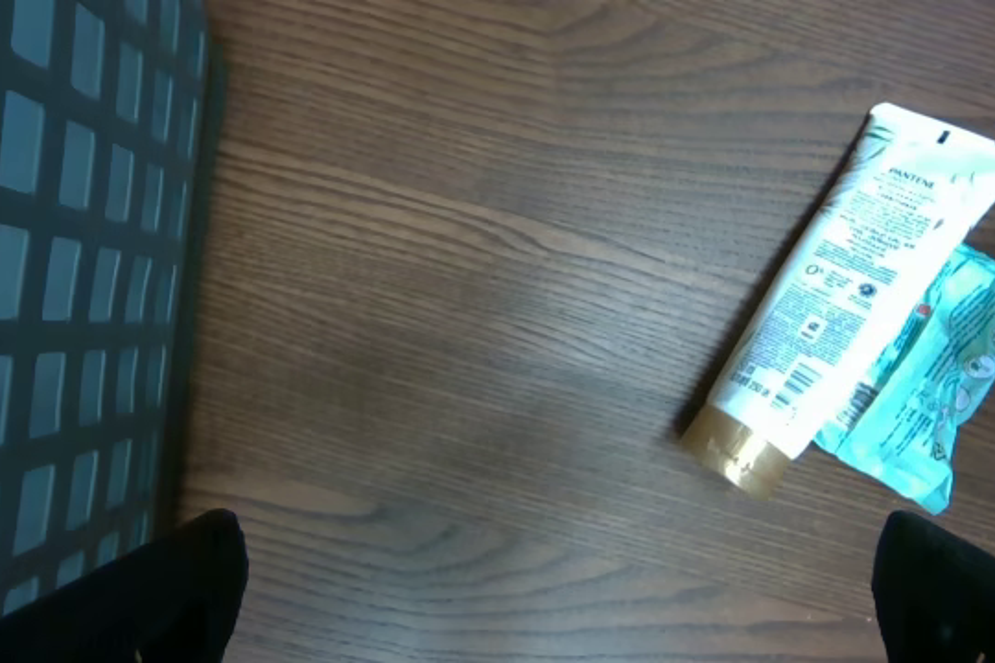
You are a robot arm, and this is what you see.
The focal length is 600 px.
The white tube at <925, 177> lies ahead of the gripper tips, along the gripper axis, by 223 millimetres.
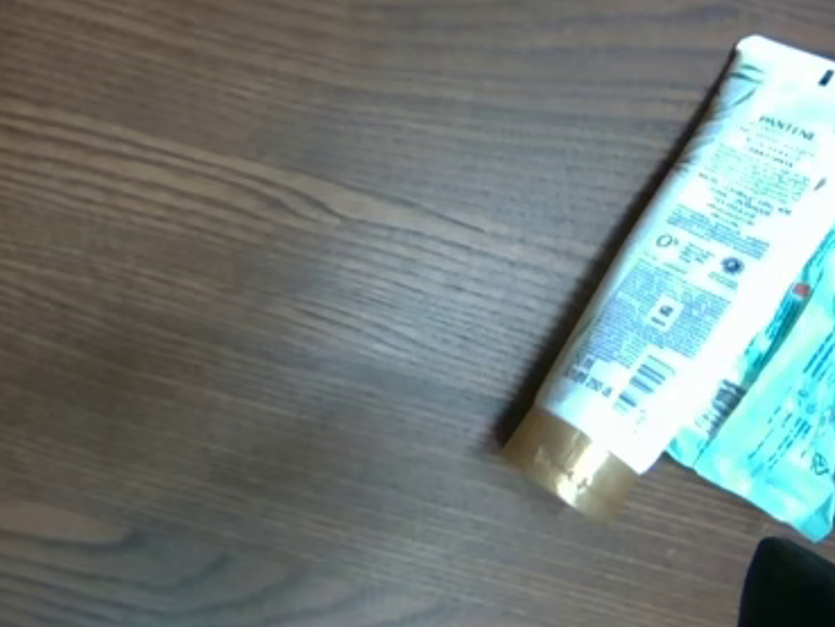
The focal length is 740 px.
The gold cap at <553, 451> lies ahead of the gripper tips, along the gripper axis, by 156 millimetres.
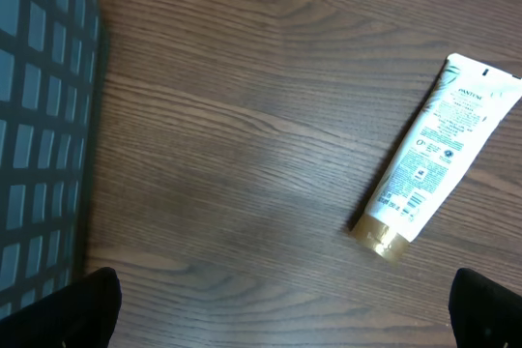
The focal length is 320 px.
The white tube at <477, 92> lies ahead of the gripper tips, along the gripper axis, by 223 millimetres.
